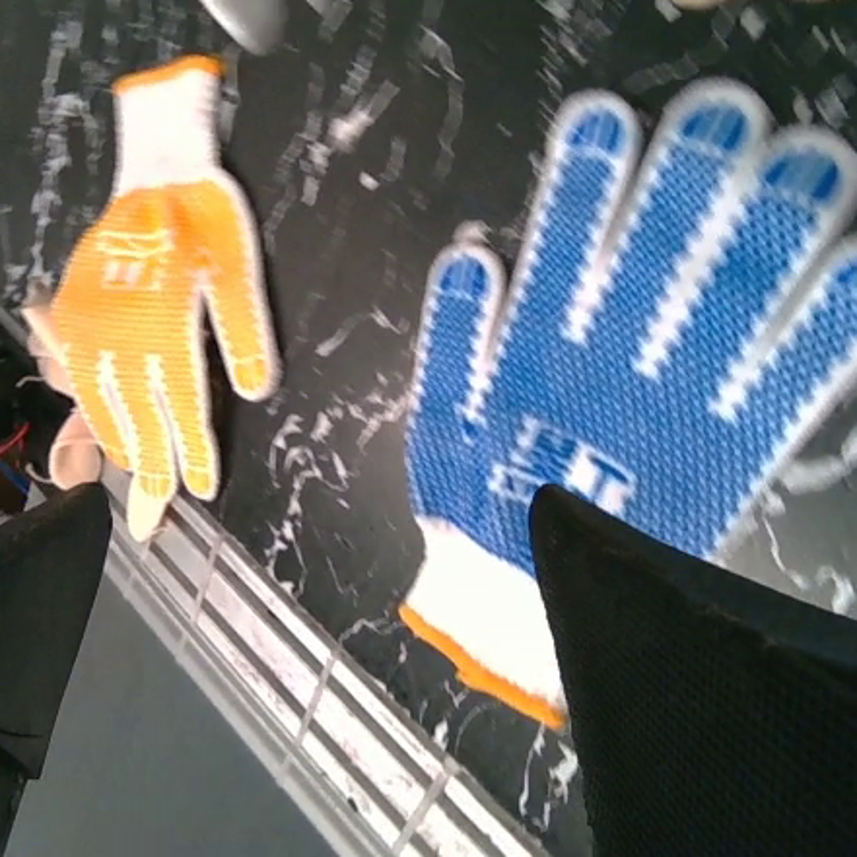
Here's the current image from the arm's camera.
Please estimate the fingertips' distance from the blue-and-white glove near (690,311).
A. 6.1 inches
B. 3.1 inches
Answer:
A.
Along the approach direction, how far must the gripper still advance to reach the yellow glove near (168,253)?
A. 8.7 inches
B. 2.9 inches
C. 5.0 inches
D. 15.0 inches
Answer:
A.
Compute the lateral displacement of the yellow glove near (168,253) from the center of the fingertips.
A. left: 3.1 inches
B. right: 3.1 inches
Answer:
A.
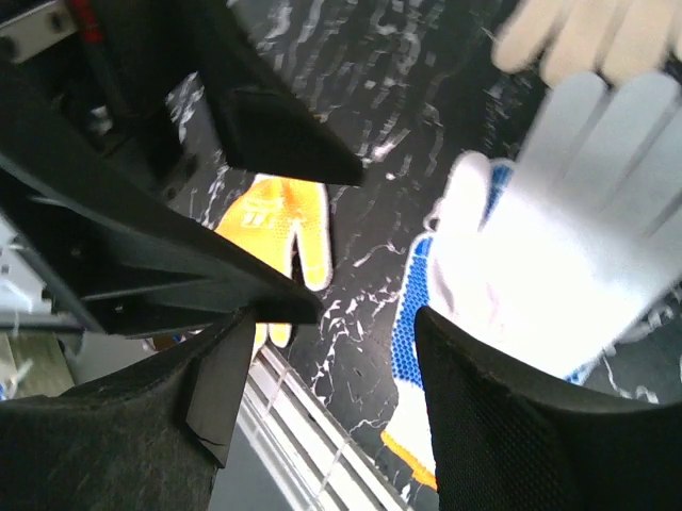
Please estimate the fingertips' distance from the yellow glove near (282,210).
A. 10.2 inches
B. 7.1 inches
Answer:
A.
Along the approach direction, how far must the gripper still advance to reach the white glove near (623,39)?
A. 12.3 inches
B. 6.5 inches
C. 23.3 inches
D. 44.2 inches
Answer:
B.
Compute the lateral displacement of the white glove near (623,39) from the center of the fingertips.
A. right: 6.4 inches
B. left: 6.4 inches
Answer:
A.
